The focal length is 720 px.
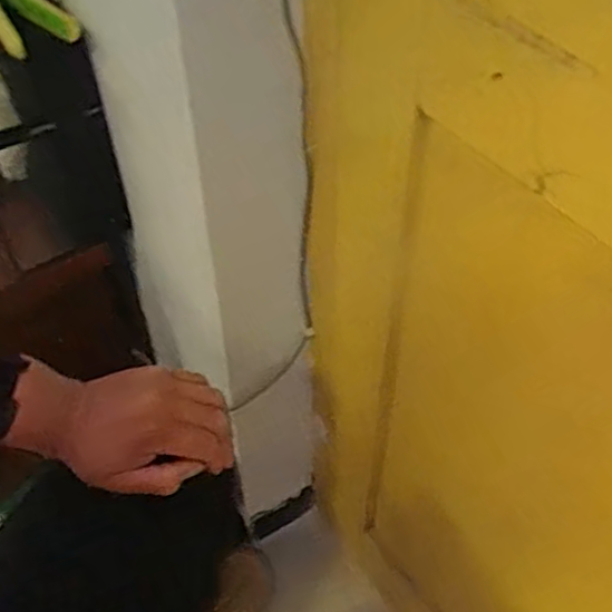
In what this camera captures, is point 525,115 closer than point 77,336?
Yes

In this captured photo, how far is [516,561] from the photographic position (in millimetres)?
697

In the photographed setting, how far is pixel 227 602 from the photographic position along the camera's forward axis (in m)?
0.86

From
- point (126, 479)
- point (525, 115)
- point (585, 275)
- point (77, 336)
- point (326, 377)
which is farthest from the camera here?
point (77, 336)

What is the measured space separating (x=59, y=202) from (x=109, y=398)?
48.2 centimetres

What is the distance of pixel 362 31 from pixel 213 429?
297 millimetres

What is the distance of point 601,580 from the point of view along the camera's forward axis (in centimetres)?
60.9

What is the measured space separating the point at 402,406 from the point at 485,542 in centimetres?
16.1

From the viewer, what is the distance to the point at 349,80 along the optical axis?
51.6 cm

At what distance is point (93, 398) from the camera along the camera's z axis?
0.51 m

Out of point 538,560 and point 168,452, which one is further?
point 538,560

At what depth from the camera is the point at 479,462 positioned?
677 millimetres

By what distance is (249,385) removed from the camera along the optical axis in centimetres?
77.1

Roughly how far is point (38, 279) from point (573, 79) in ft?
2.05

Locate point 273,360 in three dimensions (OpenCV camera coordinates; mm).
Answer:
(-34, 59, 769)

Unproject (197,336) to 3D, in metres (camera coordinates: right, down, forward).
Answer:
(-0.132, 0.038, 0.892)

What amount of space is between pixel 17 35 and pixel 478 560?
0.66 meters

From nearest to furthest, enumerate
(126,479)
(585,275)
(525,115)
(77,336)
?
(525,115) < (585,275) < (126,479) < (77,336)

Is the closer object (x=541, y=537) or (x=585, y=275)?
(x=585, y=275)

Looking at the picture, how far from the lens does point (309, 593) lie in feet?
3.29

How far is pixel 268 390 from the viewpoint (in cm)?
77.0

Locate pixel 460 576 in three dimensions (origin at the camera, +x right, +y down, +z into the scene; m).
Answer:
(0.169, 0.295, 0.772)

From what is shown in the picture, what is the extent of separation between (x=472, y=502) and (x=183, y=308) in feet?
1.29
